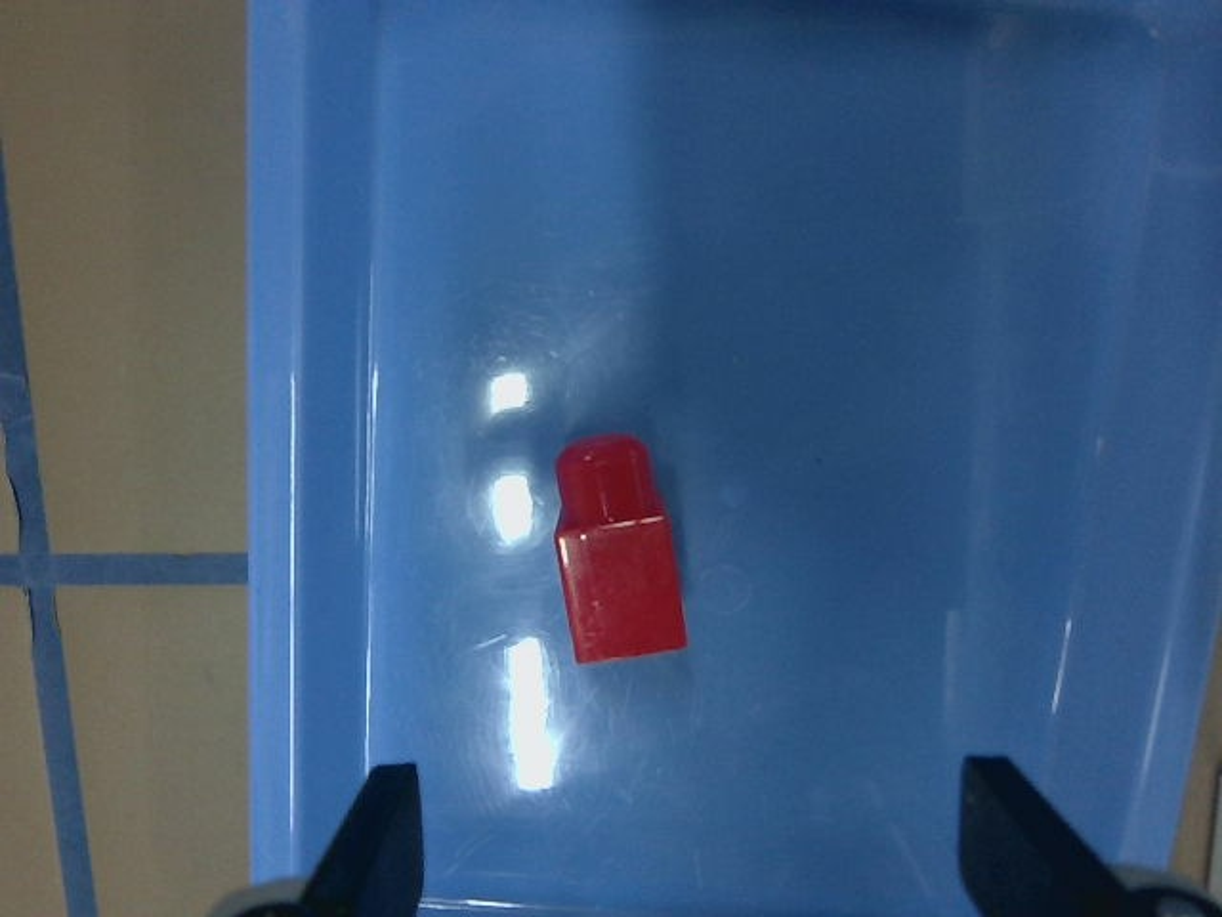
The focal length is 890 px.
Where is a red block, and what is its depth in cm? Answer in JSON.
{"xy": [613, 533], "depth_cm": 23.1}
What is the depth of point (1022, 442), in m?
0.257
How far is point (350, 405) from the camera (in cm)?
24.5
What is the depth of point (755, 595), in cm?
26.6
